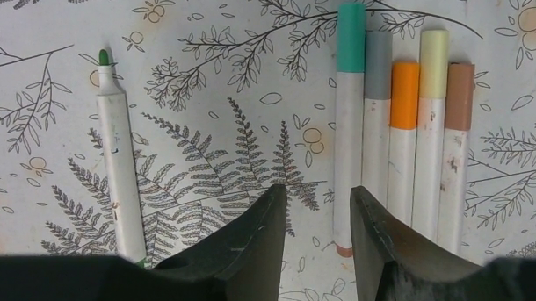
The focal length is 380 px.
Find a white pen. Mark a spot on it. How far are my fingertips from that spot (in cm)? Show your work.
Where the fingertips would meet: pixel (317, 195), depth ≈ 14.9 cm
White pen: pixel (110, 97), depth ≈ 17.4 cm
Forward = object depth - fingertip depth = 17.4 - 14.9 = 2.5 cm
Right of the fingertips ≈ -9.6 cm
Down from the fingertips ≈ -4.2 cm
Total distance = √(forward² + right² + down²) = √(2.5² + (-9.6)² + (-4.2)²) = 10.8 cm
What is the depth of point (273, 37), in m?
0.178
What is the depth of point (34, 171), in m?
0.192
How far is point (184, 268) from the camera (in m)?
0.071
